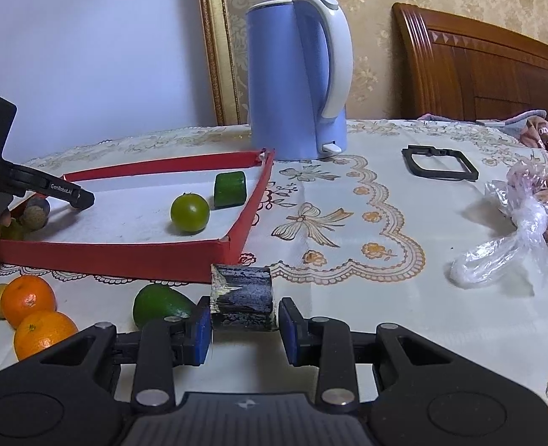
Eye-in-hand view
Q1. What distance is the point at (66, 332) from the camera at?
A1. ~0.141 m

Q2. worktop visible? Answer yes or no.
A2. Yes

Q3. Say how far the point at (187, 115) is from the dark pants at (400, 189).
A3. Dark pants not found

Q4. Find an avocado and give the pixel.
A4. (160, 306)

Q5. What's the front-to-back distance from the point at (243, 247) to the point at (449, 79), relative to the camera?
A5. ~0.627 m

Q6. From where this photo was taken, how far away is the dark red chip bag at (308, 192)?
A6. Dark red chip bag not found

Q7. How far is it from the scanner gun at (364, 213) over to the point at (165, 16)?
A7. No scanner gun visible

